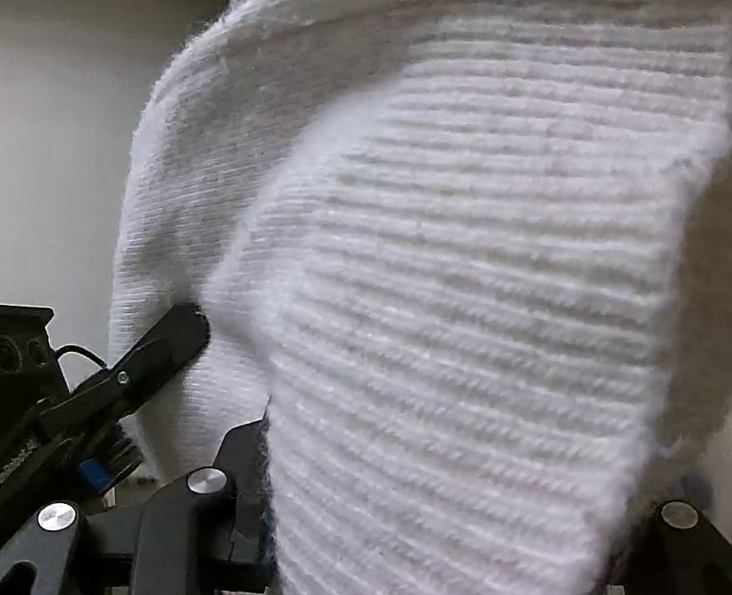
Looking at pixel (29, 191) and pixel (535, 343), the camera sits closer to pixel (535, 343).
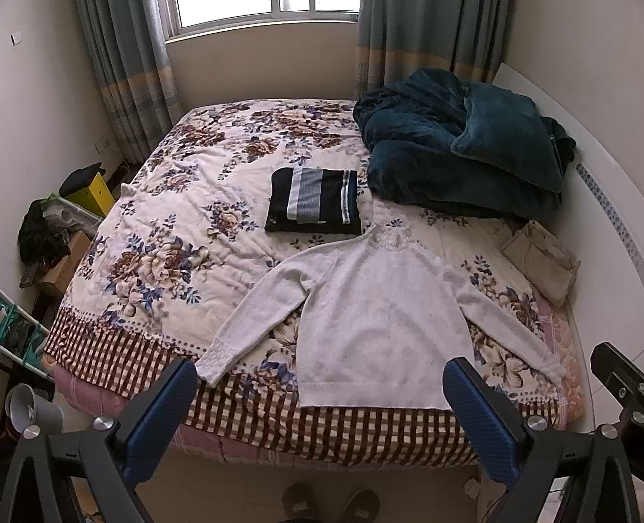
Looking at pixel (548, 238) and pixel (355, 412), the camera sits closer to pixel (355, 412).
